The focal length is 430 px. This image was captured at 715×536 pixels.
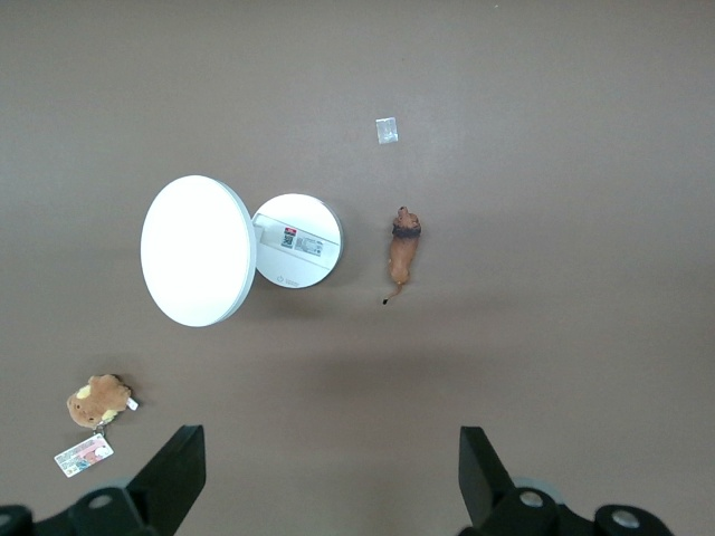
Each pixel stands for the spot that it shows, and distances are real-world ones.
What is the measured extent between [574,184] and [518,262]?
118 mm

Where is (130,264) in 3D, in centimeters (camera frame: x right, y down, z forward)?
(-31.6, -1.2, 58.9)

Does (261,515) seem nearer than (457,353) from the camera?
No

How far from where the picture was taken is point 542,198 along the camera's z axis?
0.542m

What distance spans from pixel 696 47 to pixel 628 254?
250 millimetres

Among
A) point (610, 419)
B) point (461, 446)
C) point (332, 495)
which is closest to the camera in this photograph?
point (461, 446)

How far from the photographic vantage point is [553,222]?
545mm

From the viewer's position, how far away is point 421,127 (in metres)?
0.538

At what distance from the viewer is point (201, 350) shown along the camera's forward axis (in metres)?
0.602

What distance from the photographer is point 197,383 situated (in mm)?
610

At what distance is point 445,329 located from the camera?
0.575 m

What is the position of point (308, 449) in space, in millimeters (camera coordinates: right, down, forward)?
(-74, 251, 614)

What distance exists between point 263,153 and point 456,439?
1.522 feet

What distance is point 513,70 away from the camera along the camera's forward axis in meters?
0.521

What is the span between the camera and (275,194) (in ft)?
1.845

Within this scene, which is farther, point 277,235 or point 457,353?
point 457,353

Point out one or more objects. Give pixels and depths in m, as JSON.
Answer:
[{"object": "small pale scrap", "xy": [387, 128], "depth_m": 0.541}]

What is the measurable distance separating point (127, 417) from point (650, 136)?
79.5 centimetres
